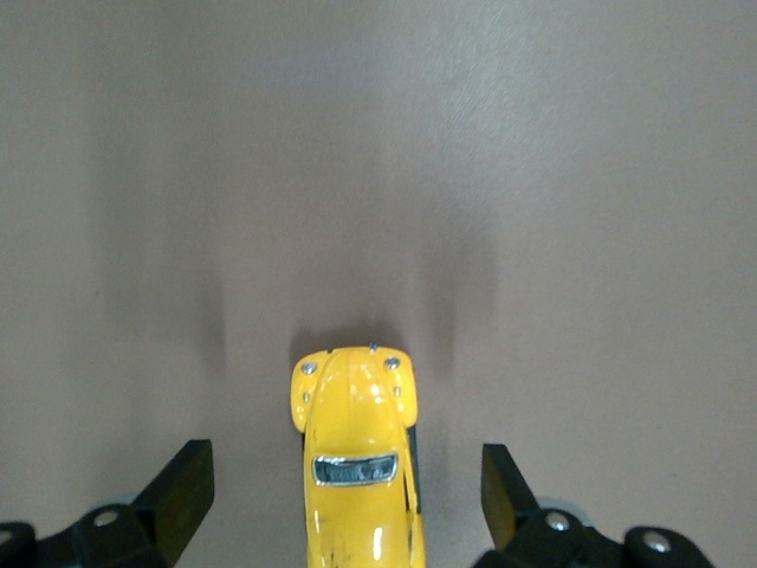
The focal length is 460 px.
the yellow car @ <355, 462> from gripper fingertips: 1.3 cm
